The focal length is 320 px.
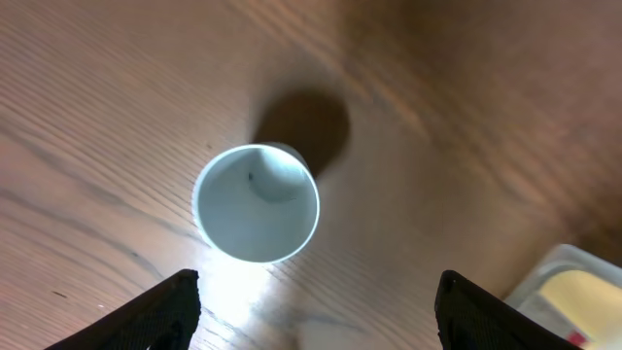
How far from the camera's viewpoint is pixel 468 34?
0.24 meters

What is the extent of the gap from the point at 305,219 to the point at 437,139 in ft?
0.42

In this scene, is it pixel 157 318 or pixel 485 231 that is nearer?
pixel 157 318

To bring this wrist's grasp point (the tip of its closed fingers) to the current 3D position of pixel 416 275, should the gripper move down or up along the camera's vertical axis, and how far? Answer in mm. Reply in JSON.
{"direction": "down", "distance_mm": 56}

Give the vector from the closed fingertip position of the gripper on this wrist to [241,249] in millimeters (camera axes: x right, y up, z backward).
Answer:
(-46, -12, -111)

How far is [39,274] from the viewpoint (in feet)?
0.97

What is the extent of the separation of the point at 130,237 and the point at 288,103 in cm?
18.8

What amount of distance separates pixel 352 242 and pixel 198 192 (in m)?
0.15

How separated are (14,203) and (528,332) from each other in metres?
0.38

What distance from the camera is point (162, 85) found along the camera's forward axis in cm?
25.1

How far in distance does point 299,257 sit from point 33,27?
0.923 feet

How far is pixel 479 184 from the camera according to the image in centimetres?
26.7

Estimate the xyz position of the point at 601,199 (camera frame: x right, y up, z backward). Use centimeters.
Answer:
(24.8, -1.8, -26.9)

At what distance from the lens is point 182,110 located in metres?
0.26

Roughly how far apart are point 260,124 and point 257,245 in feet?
0.33

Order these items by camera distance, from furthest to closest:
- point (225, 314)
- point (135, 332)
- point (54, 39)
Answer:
point (225, 314) → point (54, 39) → point (135, 332)

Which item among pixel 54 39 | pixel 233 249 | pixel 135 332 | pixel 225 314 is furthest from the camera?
pixel 225 314

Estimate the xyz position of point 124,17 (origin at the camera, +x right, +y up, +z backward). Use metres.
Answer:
(-0.144, 0.124, -0.239)

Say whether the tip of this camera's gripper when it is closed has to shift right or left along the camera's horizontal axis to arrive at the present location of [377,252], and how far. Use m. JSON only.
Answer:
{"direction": "right", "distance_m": 0.059}

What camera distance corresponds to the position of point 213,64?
0.25m

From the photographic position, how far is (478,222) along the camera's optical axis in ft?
0.91

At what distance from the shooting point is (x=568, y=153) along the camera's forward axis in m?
0.26

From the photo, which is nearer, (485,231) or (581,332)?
(581,332)

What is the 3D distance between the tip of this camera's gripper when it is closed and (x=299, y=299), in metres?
0.22

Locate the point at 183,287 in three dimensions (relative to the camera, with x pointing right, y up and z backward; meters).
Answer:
(-0.035, -0.030, -0.086)

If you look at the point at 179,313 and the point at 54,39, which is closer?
the point at 179,313

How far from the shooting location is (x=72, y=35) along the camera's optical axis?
0.24 meters
